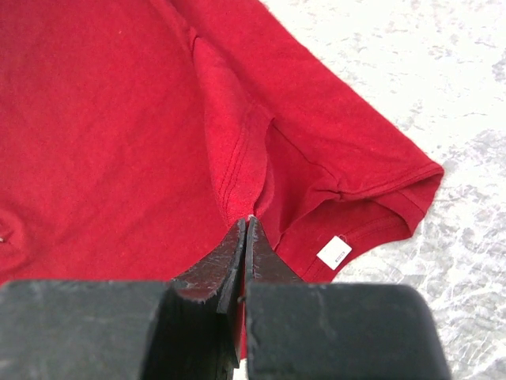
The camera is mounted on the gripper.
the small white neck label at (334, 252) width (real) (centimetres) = 3
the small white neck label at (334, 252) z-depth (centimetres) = 29
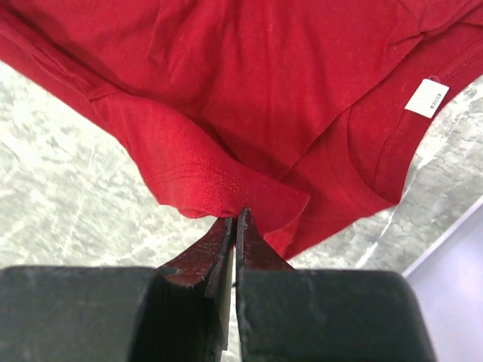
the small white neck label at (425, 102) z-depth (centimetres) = 23
